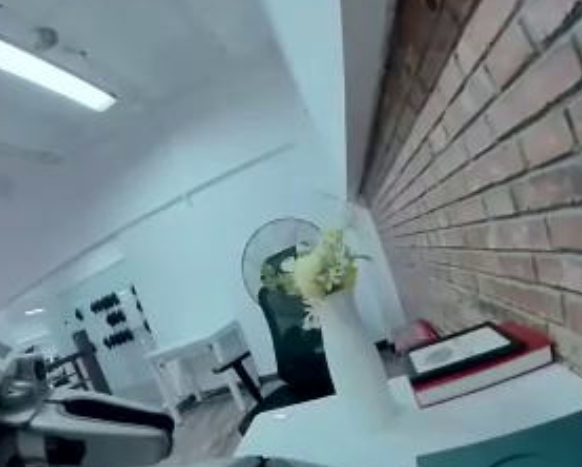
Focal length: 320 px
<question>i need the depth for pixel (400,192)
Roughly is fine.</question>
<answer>Pixel (400,192) sits about 134cm away.</answer>
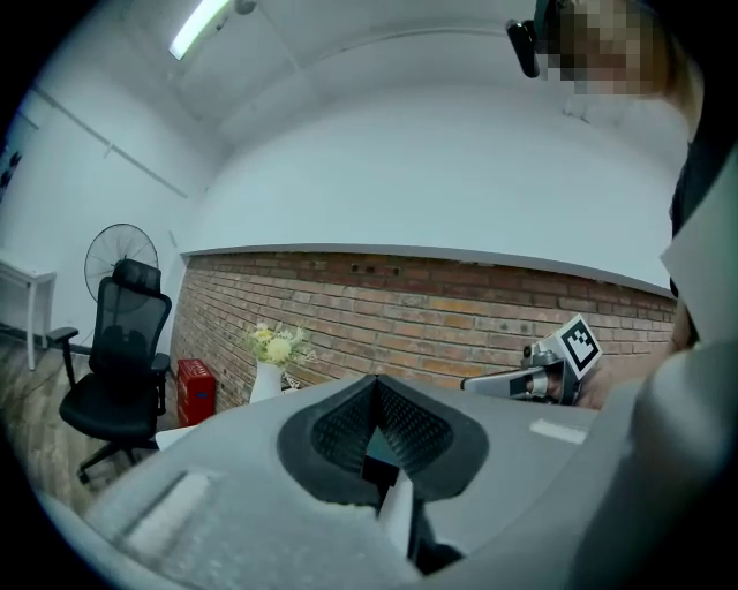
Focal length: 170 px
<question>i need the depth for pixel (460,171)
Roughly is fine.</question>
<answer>Pixel (460,171) sits about 62cm away.</answer>
